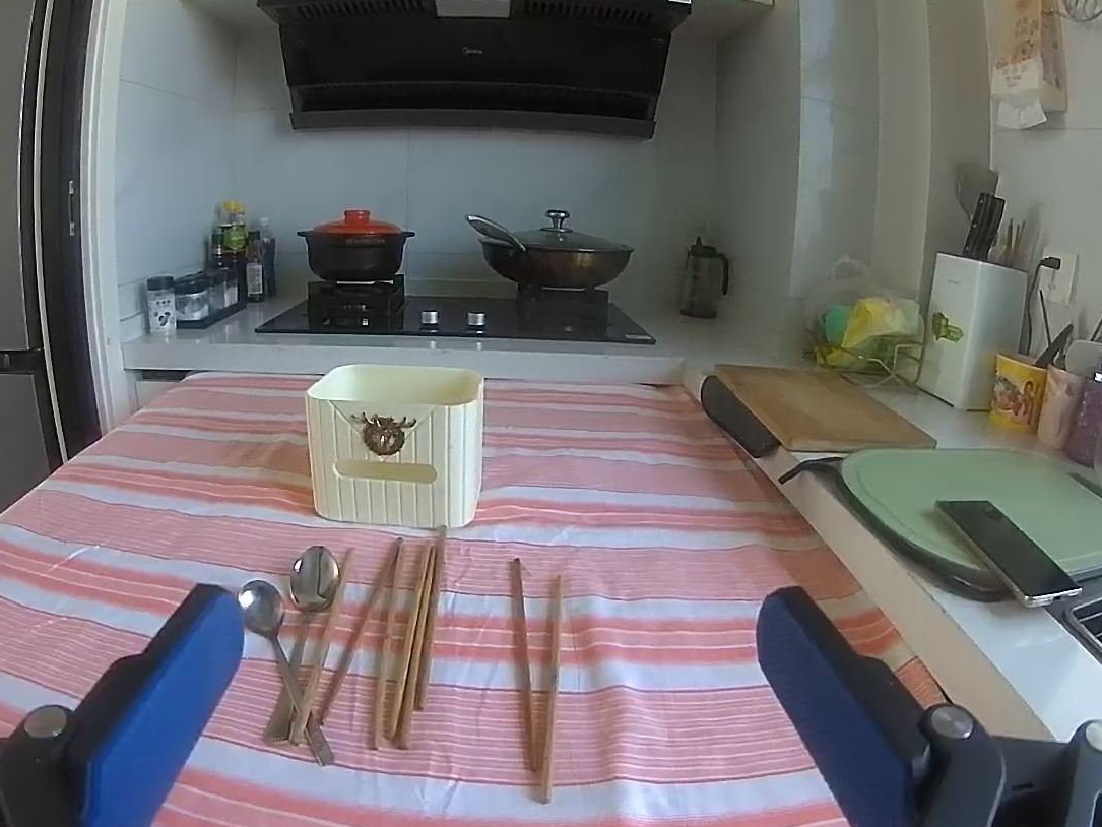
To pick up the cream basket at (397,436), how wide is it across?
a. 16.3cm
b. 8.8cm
a
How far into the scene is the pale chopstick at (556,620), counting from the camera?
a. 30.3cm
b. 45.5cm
b
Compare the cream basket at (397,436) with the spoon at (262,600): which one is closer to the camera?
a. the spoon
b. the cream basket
a
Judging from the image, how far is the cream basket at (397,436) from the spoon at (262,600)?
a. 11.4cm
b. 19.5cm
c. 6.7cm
b
